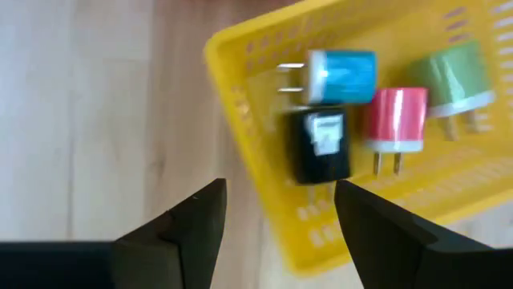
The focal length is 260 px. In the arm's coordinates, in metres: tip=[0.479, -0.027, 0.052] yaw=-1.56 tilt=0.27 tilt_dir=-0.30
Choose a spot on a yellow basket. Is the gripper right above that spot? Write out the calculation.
Yellow basket: pixel (453, 181)
Where the gripper would land: (265, 166)
Gap right in the picture ≈ 0.099 m
Gap up in the picture ≈ -0.003 m
Picture right, in the arm's axes = (cos(yaw), sin(yaw)) = (cos(-1.56), sin(-1.56)) = (0.011, -1.000)
Picture up, in the arm's axes = (-sin(yaw), cos(yaw)) = (1.000, 0.011)
Move = gap right * picture right + gap up * picture up = 0.099 * (0.011, -1.000) + (-0.003) * (1.000, 0.011) = (-0.002, -0.099) m
New position = tip + move = (0.479, -0.027) + (-0.002, -0.099) = (0.477, -0.126) m
Distance to move = sqrt((-0.002)^2 + (-0.099)^2) = 0.099 m
Lined up (within 0.02 m)? 0.099 >= 0.02, so no
